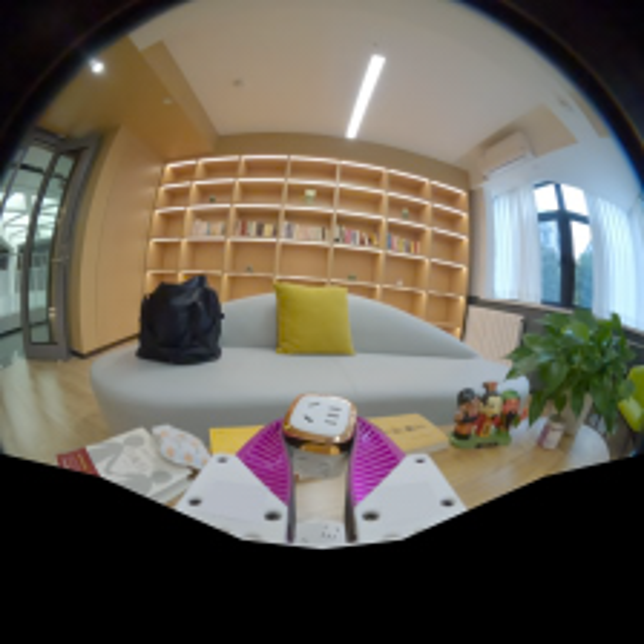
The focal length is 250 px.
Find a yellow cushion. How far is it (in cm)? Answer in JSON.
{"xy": [309, 317], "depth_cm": 125.3}
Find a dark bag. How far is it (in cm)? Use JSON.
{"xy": [179, 323], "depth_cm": 81.5}
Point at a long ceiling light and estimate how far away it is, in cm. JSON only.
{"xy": [357, 113], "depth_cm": 149.0}
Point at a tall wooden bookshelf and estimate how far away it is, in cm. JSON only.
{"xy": [248, 222], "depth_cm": 260.5}
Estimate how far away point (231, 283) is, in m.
2.67
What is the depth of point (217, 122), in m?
1.90
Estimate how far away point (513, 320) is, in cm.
198.9
